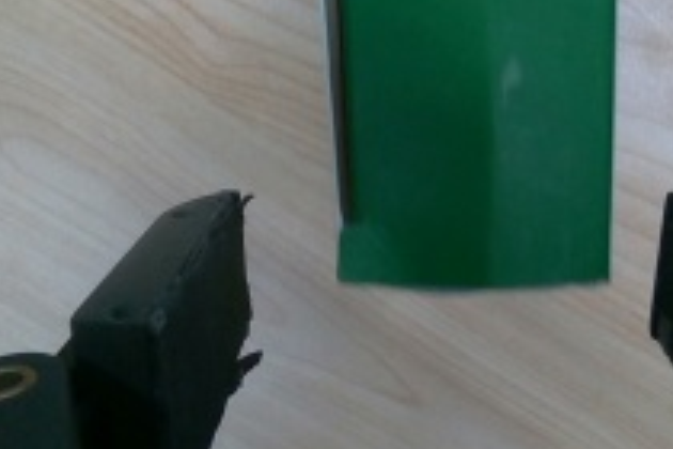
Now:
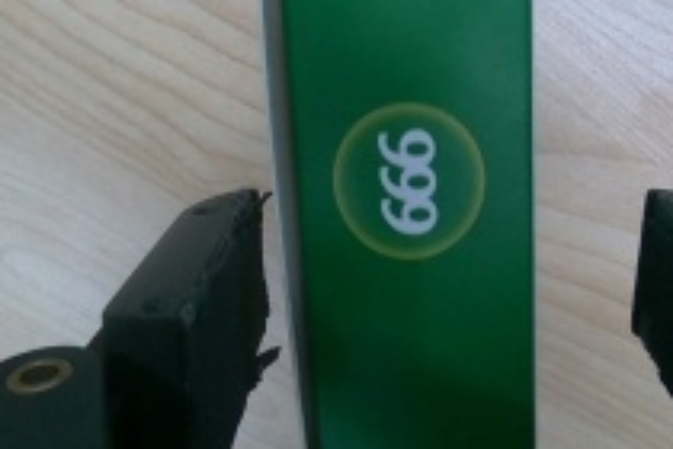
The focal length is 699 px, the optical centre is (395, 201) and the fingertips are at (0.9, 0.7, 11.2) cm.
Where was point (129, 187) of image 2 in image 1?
[137, 71]
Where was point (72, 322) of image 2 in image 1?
[74, 218]
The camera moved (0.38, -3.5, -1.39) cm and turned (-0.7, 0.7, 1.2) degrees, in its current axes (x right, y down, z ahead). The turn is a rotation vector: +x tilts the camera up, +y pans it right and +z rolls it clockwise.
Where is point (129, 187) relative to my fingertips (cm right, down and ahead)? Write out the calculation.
Same point in image 1: (137, 71)
Lens distortion: small
Without the rotation = (137, 71) rotated by (0.7, -0.7, -1.2) degrees = (124, 67)
Parallax in y = 67 - 187 = -120 px
Pixels from centre = 67 - 201 = -134 px
Depth = (focal length * move down - pixels from centre * move ahead) / parallax = (699 * (-3.5) - (-134) * (-1.39)) / (-120) = (-2446.5 - 186.26) / (-120) = -2632.76 / (-120) = 21.9 cm
Right of the camera = (x - centre x) * depth / focal length = (129 - 395) * 21.9 / 699 = -8.3 cm
Down from the camera = (y - centre y) * depth / focal length = (187 - 201) * 21.9 / 699 = -0.4 cm
Offset = (right, down, depth) - fingertips = (-8.3, -0.4, 21.9) - (0.9, 0.7, 11.2) = (-9.2, -1.1, 10.7) cm
Between the fingers? no
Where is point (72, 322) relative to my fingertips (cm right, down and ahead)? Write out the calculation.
Same point in image 1: (74, 218)
Lens distortion: small
Without the rotation = (74, 218) rotated by (0.7, -0.7, -1.2) degrees = (64, 216)
Parallax in y = 216 - 322 = -106 px
Pixels from centre = 216 - 201 = 15 px
Depth = (focal length * move down - pixels from centre * move ahead) / parallax = (699 * (-3.5) - 15 * (-1.39)) / (-106) = (-2446.5 - (-20.85)) / (-106) = -2425.65 / (-106) = 22.9 cm
Right of the camera = (x - centre x) * depth / focal length = (72 - 395) * 22.9 / 699 = -10.6 cm
Down from the camera = (y - centre y) * depth / focal length = (322 - 201) * 22.9 / 699 = 4.0 cm
Offset = (right, down, depth) - fingertips = (-10.6, 4.0, 22.9) - (0.9, 0.7, 11.2) = (-11.5, 3.3, 11.7) cm
Between the fingers? no
